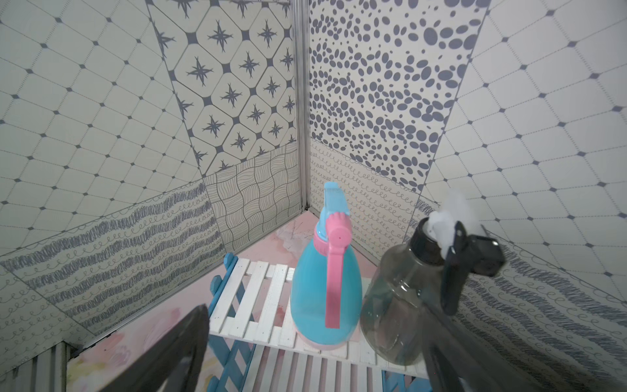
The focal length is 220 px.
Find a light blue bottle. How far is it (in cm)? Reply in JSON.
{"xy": [338, 287], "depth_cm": 14.3}
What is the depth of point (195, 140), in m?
0.512
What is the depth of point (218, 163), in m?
0.577
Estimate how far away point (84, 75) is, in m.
0.351
